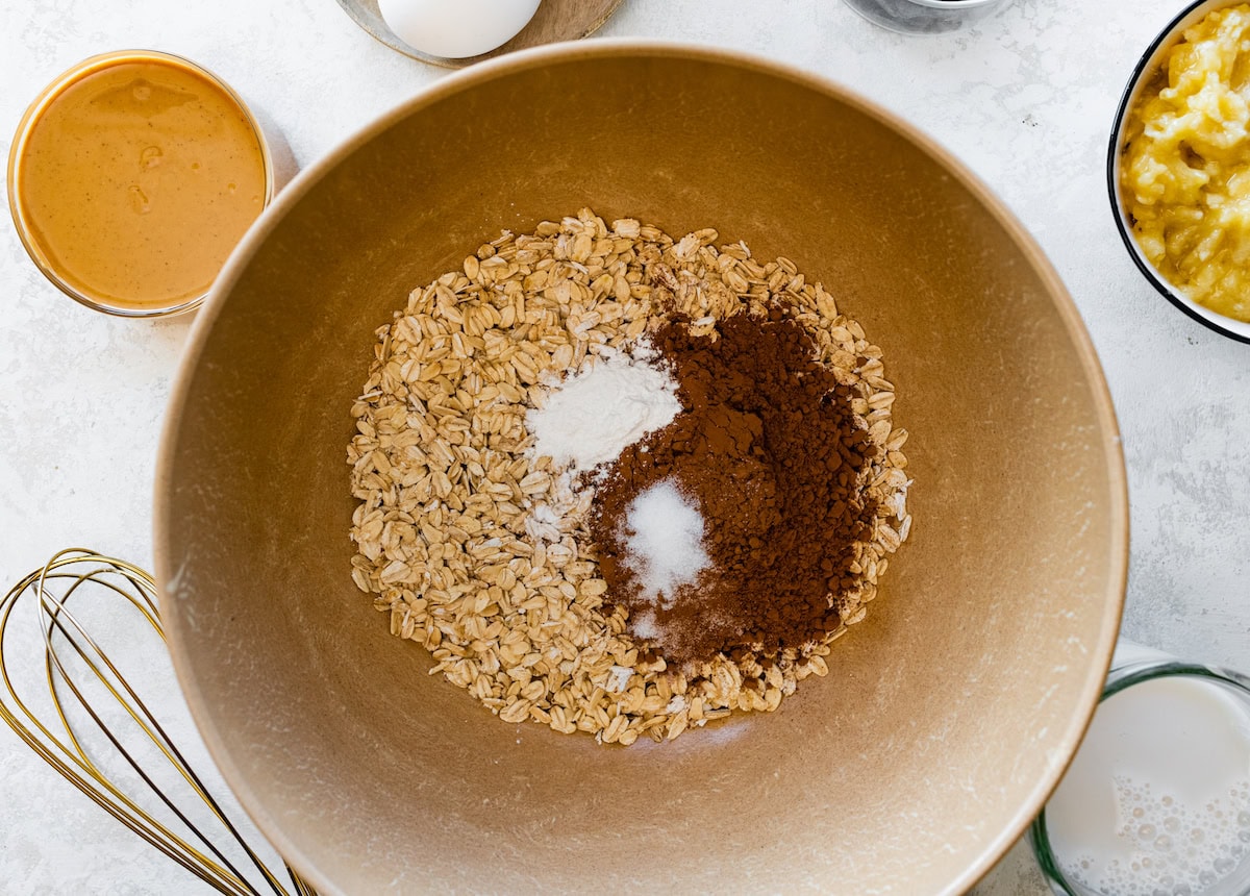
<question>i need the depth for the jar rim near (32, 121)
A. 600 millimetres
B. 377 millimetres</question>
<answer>B</answer>
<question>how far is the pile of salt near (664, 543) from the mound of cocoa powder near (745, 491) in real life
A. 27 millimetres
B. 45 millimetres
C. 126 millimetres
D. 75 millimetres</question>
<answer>A</answer>
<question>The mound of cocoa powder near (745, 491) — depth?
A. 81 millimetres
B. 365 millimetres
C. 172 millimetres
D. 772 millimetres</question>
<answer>B</answer>
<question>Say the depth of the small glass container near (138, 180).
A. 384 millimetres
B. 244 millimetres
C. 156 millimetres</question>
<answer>A</answer>
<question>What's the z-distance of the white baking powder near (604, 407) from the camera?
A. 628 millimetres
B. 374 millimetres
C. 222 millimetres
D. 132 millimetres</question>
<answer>B</answer>
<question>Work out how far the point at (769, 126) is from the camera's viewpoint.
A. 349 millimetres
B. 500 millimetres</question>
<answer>A</answer>
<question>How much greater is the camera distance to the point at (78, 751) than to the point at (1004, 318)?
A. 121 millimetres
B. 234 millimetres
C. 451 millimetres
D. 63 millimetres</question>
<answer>D</answer>
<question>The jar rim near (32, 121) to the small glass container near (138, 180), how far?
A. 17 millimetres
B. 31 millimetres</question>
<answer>B</answer>
